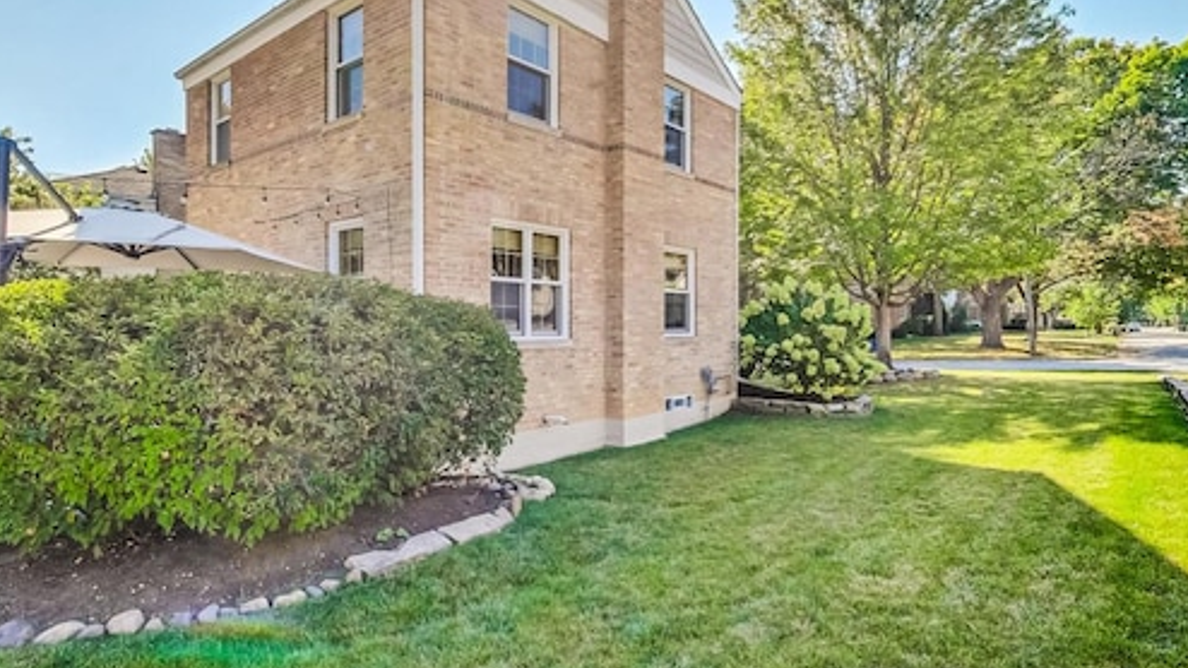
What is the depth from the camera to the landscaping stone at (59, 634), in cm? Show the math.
Edges: (33, 643), (85, 623)
Physical size across the view ≈ 29.3 cm
Size in the image = √((85 - 33)² + (643 - 623)²) = 56 px
Focal length ≈ 710 px
Depth = focal length × physical size / size in the image = 710 × 29.3 / 56 = 371.5 cm
